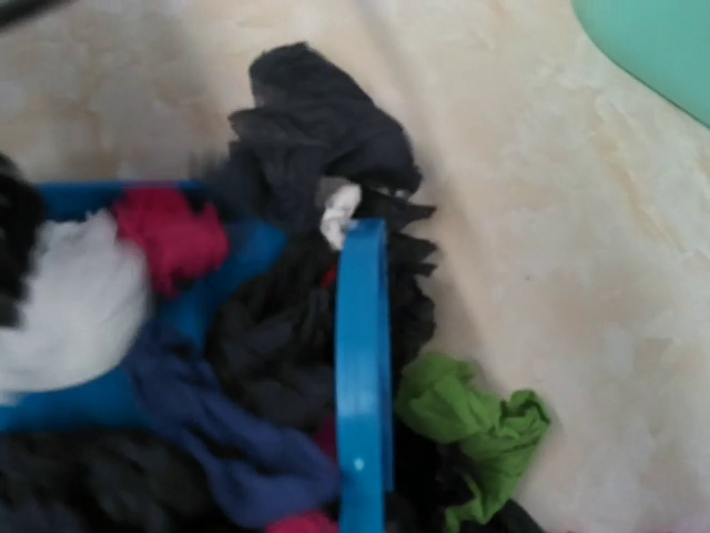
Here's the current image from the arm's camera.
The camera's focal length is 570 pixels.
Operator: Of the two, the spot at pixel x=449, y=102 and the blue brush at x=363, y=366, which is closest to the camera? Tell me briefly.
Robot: The blue brush at x=363, y=366 is nearer.
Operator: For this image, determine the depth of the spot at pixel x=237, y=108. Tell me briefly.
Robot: Its depth is about 7.8 inches.
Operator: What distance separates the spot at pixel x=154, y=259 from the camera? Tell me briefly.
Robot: It's roughly 6.0 inches from the lens.
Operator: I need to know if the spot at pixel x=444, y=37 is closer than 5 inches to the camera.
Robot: no
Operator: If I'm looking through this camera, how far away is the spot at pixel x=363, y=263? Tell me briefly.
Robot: Maybe 4.3 inches.
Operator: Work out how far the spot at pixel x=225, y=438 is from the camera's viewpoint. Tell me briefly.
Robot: It's roughly 4.5 inches from the lens.
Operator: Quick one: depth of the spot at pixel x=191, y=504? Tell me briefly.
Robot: I'd estimate 4.3 inches.
